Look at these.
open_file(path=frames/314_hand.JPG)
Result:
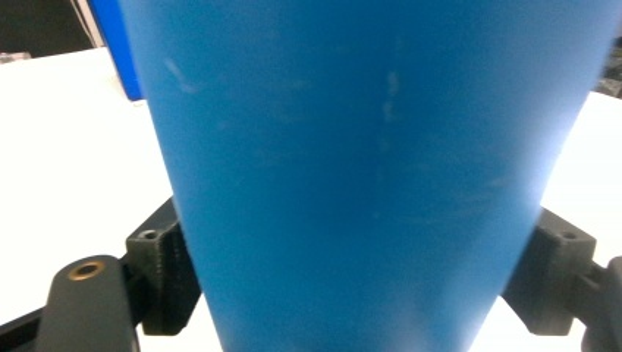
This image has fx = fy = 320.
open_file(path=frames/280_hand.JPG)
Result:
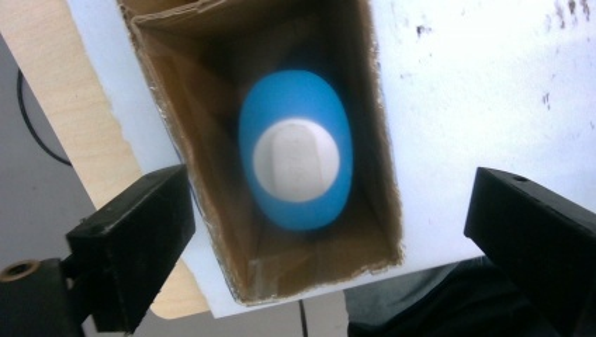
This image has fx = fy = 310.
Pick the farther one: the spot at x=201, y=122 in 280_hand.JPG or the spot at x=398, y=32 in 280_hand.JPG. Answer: The spot at x=398, y=32 in 280_hand.JPG.
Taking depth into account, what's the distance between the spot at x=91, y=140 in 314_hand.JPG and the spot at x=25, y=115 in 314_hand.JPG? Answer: Roughly 9.4 cm.
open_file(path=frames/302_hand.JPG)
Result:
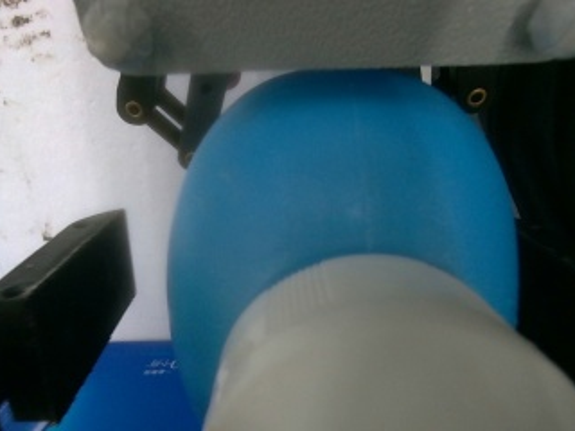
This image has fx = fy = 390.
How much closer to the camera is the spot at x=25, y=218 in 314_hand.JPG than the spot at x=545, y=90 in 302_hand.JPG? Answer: 10.1 cm.
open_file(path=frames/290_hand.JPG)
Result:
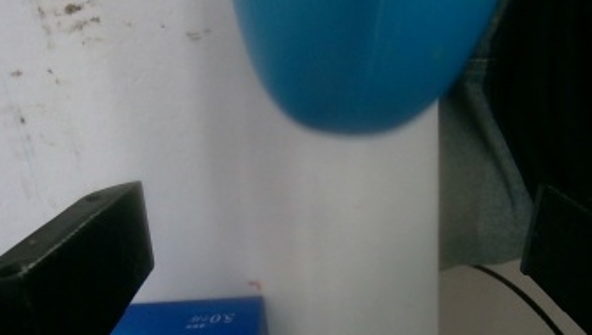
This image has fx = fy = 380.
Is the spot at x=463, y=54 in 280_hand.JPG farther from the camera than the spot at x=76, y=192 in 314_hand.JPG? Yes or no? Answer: Yes.
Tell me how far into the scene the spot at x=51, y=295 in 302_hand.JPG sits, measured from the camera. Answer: Roughly 6.9 cm.
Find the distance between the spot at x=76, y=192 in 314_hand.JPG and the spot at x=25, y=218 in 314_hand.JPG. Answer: Roughly 2.8 cm.
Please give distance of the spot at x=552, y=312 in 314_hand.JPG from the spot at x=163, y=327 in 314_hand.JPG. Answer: Roughly 8.4 cm.
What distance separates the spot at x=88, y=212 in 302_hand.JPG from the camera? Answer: Roughly 25.2 cm.
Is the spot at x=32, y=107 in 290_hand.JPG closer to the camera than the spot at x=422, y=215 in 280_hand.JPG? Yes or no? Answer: Yes.
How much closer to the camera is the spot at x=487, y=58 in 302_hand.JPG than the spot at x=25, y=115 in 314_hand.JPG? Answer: 21.5 cm.
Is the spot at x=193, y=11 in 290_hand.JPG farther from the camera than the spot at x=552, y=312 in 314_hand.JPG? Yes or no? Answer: Yes.
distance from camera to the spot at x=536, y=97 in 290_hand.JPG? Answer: Roughly 30.7 cm.
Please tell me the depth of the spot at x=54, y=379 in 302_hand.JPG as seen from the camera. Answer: Roughly 7.0 cm.
